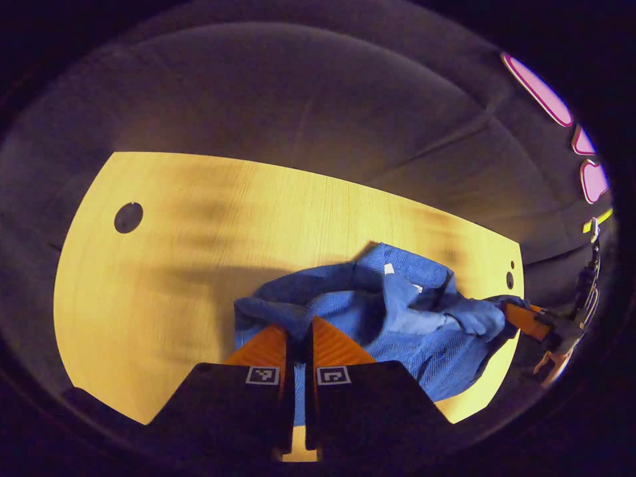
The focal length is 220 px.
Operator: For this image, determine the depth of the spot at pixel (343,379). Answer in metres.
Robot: ~0.061m.
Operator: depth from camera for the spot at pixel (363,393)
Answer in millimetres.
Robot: ~52mm.
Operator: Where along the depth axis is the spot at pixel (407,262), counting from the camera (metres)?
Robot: ~0.272m.
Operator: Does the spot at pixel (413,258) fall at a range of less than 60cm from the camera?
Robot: Yes.
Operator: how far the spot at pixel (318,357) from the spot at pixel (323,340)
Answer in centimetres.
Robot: ~1.6cm.
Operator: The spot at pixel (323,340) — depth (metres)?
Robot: ~0.096m.
